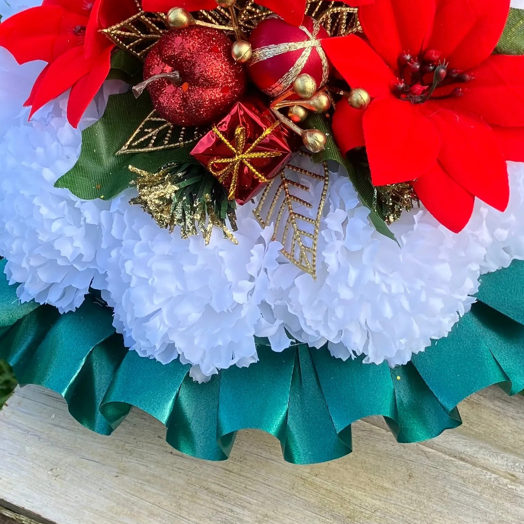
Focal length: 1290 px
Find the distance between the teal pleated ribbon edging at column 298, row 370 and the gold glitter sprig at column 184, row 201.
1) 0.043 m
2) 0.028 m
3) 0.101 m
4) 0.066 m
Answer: 3
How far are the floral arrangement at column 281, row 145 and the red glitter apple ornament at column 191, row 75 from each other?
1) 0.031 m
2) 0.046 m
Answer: 2
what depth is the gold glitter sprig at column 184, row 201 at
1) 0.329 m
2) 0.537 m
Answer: 2
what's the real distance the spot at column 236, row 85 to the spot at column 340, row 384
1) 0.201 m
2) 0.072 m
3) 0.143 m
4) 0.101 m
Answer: 3
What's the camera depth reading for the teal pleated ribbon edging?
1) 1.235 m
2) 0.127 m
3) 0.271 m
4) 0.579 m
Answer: 4
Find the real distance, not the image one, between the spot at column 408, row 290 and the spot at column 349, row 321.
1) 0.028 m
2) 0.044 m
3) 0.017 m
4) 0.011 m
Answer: 1
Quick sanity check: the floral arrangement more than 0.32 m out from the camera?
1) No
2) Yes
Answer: 2
